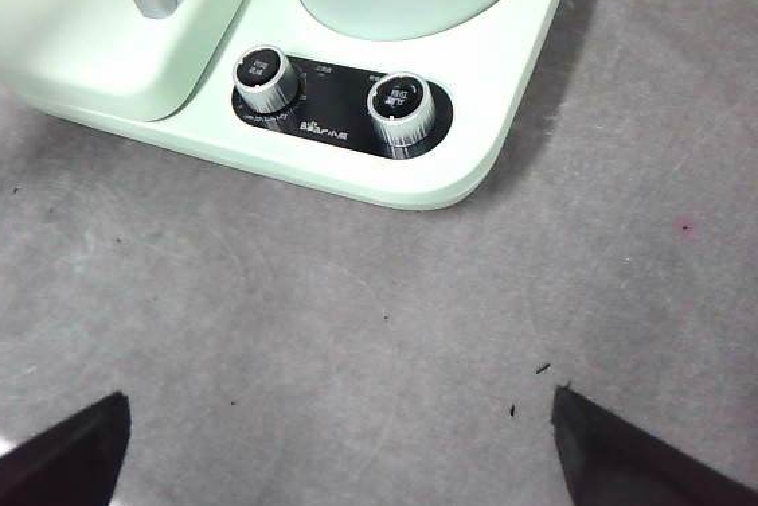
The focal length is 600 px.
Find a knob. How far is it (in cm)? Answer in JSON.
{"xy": [401, 105], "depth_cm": 30.7}
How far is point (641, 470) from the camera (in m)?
0.089
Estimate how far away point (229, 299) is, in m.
0.376
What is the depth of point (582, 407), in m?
0.110
